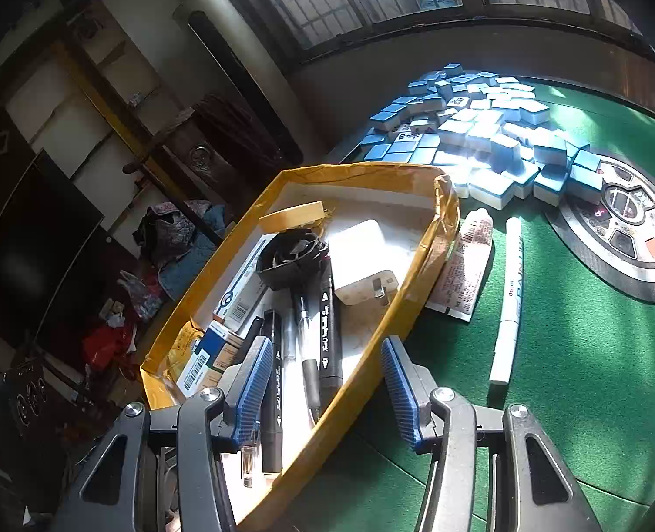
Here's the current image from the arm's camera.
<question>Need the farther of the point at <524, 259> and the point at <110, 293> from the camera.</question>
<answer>the point at <110, 293></answer>
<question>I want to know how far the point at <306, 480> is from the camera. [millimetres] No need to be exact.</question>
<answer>roughly 131 mm</answer>
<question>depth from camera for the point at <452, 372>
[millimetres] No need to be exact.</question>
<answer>roughly 162 mm</answer>
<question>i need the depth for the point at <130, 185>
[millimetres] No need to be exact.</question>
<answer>roughly 1355 mm</answer>
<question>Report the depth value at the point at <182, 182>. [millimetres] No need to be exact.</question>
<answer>roughly 1524 mm</answer>
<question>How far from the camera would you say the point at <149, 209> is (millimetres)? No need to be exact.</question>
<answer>roughly 1197 mm</answer>
